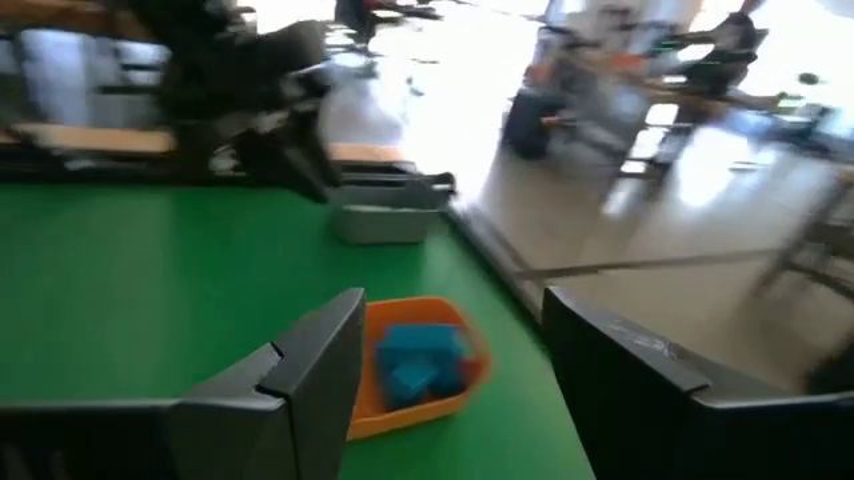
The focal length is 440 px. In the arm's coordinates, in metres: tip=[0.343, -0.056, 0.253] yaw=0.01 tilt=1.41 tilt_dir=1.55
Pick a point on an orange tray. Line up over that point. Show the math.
Orange tray: pixel (429, 308)
Spot straight below the gripper: below the picture
Offset right in the picture ≈ 0.037 m
Offset up in the picture ≈ 0.247 m
Picture right, in the arm's axes = (cos(yaw), sin(yaw)) = (cos(0.01), sin(0.01)) = (1.000, 0.010)
Picture up, in the arm's axes = (-sin(yaw), cos(yaw)) = (-0.010, 1.000)
Move = offset right × picture right + offset up × picture up = 0.037 × (1.000, 0.010) + 0.247 × (-0.010, 1.000) = (0.035, 0.247) m
Target = tip + move = (0.343, -0.056) + (0.035, 0.247) = (0.378, 0.191) m
Length of the move = √(0.035² + 0.247²) = 0.249 m
Already lined up (within 0.02 m)? 0.249 ≥ 0.02, so no
